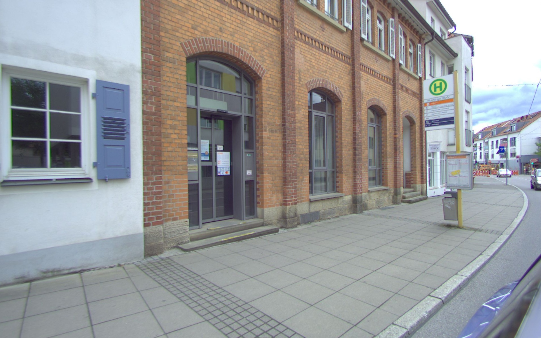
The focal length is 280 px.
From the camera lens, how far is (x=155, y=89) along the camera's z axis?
4.58 meters

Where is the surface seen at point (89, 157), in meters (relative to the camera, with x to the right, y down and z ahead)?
(-2.50, -0.11, 3.93)

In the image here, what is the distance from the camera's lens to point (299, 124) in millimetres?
7368

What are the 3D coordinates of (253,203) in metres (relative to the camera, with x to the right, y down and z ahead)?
(-0.32, 0.86, 6.64)

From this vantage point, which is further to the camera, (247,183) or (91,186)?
(247,183)

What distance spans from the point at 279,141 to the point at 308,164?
1.27m

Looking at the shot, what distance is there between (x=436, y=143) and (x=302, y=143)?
1053 cm

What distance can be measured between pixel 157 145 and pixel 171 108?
73cm

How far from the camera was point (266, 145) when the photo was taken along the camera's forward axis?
648 cm

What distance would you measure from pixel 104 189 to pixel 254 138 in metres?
3.43

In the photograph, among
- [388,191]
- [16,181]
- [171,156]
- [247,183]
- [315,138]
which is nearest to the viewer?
[16,181]

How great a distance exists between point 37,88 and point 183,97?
247 cm

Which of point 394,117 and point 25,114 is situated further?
point 394,117

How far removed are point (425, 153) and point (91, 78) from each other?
1456cm

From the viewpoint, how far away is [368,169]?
33.9 ft

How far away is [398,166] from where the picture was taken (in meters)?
11.7

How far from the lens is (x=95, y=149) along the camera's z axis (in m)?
3.90

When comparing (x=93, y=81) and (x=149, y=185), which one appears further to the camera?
(x=149, y=185)

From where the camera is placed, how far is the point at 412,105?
13281 mm

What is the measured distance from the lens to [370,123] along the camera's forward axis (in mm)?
10672

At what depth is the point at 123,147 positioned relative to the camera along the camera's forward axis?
4.07 m

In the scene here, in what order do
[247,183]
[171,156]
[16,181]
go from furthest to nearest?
[247,183] > [171,156] > [16,181]

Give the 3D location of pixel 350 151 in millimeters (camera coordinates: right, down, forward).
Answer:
(2739, -437, 9136)
